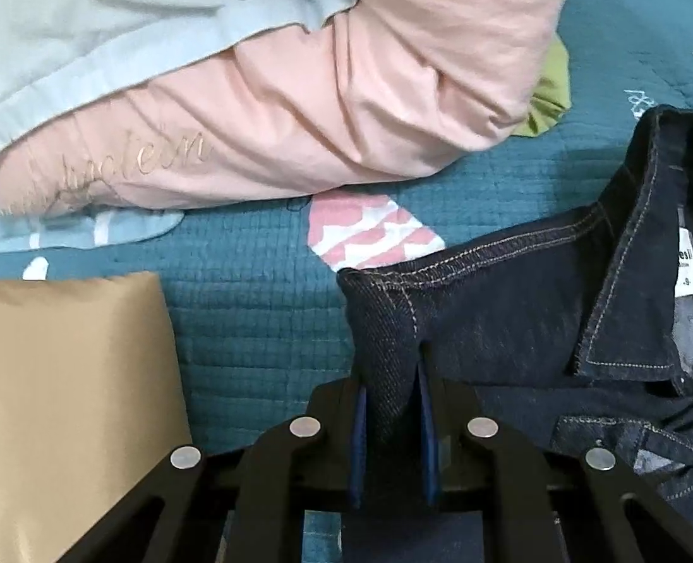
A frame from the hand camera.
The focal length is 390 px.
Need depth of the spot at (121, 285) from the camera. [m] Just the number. 0.188
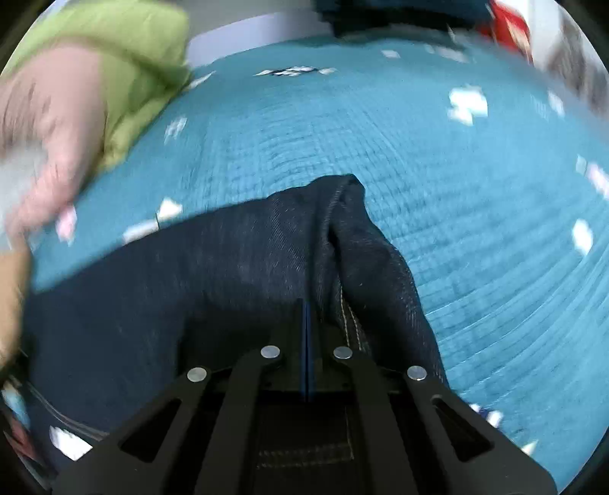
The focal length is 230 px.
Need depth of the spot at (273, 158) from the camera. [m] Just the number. 0.194
